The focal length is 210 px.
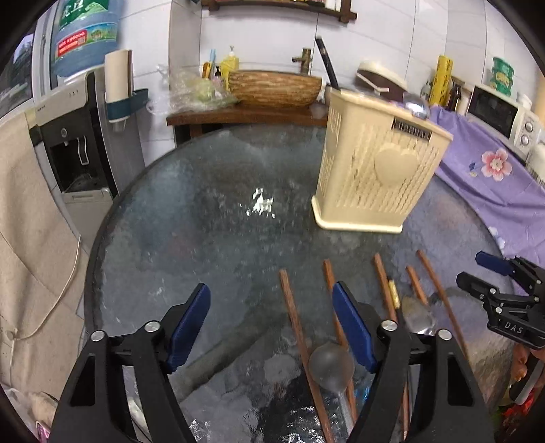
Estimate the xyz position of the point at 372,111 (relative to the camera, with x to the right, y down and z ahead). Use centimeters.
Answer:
(8.8, -10.3, 14.7)

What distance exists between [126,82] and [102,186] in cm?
36.0

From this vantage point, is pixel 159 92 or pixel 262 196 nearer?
pixel 262 196

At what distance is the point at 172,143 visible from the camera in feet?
2.423

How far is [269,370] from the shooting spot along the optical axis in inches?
5.33

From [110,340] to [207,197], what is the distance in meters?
0.240

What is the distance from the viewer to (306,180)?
332 mm

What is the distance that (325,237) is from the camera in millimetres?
243

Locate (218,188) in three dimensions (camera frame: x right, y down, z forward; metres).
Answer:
(-0.079, -0.059, 0.295)

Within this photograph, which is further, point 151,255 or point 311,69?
point 311,69

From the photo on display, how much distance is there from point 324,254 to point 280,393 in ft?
0.489

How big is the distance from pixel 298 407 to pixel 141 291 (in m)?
0.175

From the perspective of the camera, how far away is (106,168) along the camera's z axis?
51.0cm

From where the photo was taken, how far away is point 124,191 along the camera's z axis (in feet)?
0.913

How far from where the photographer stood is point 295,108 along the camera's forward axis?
697 millimetres

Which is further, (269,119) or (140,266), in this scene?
(269,119)

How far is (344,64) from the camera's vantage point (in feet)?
2.702
